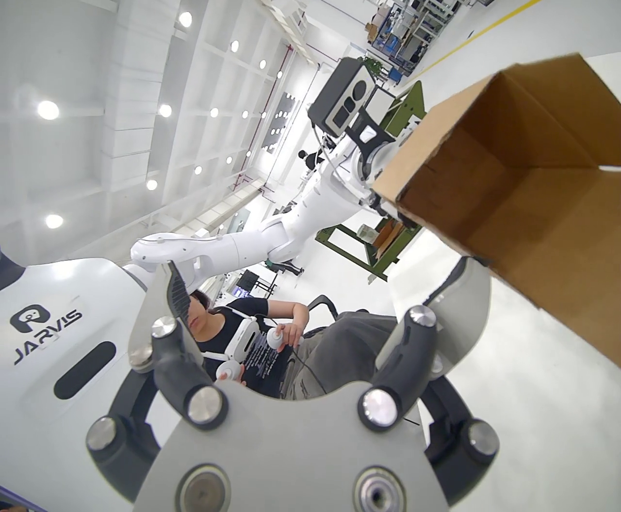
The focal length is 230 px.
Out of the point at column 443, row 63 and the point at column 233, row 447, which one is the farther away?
point at column 443, row 63
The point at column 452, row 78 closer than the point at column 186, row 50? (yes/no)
yes
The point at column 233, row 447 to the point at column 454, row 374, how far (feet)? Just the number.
1.3
